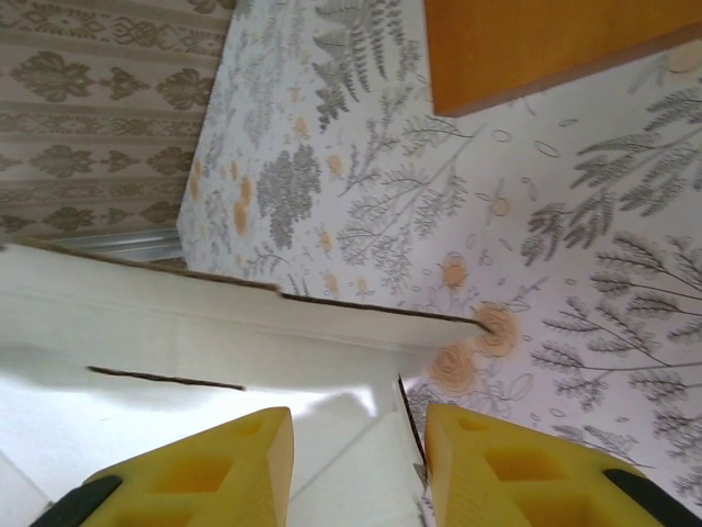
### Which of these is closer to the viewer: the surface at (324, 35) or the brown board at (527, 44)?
brown board at (527, 44)

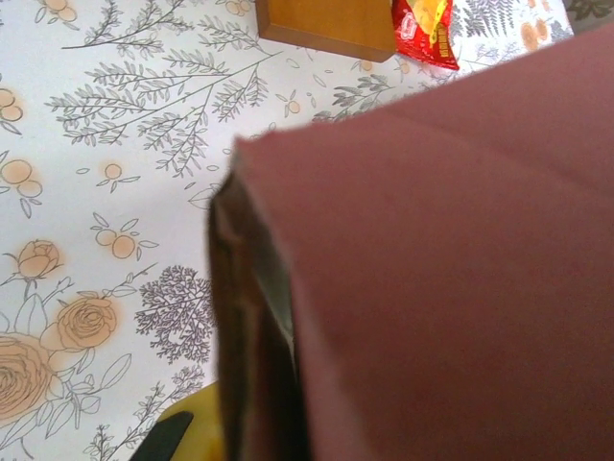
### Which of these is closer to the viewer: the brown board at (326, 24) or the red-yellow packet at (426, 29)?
brown board

